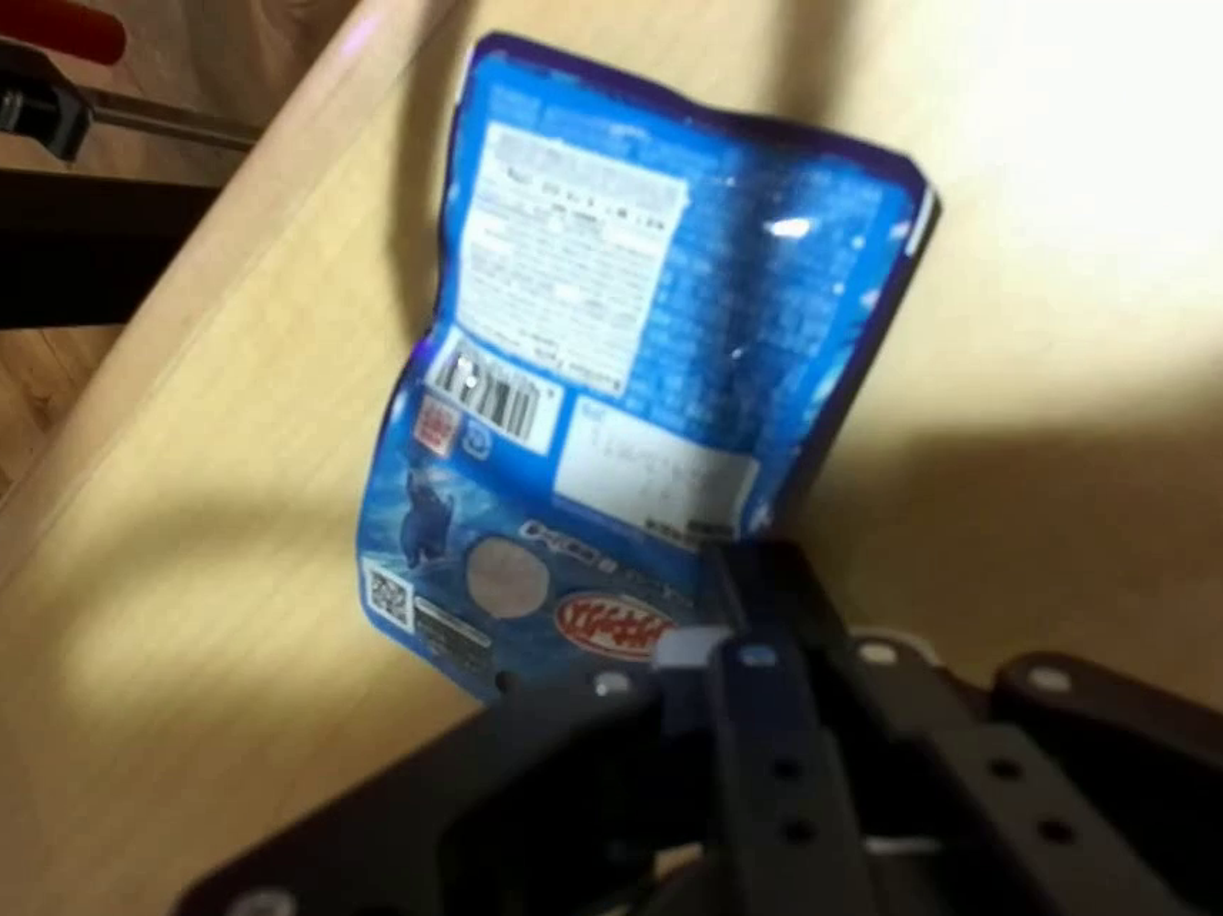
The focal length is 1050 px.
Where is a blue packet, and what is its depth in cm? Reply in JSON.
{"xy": [687, 240], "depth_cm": 16.2}
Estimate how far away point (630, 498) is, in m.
0.179
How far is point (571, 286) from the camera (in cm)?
17.4
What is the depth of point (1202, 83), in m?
0.141
